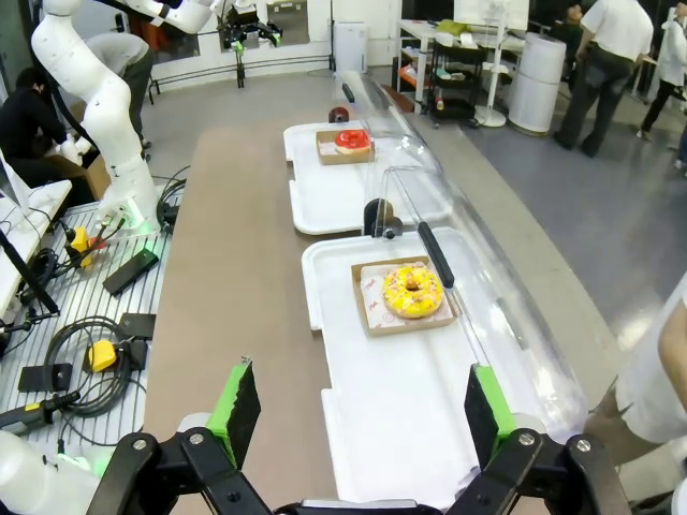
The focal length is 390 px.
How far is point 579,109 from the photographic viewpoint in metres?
2.394

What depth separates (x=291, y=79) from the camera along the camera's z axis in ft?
12.377

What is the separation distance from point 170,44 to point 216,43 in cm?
52.3

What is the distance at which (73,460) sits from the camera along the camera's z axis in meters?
0.486

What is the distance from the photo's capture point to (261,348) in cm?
55.9

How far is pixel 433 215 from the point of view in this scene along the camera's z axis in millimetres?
477

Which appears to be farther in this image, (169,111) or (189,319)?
(169,111)

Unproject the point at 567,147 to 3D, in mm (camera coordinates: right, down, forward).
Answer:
(1839, -990, 2766)

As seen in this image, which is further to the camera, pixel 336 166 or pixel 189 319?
pixel 336 166

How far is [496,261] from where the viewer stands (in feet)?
1.468

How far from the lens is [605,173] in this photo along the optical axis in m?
2.575

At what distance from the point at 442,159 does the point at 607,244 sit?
125.4 cm

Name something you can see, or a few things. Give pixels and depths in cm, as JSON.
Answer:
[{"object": "yellow donut", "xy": [413, 291], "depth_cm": 59.3}]

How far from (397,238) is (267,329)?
0.272 metres

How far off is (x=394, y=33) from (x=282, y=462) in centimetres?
443.9

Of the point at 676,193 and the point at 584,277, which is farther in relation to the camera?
the point at 676,193

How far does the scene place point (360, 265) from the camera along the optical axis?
2.065ft

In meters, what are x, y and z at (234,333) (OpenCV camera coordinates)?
(-0.168, 0.101, 0.578)
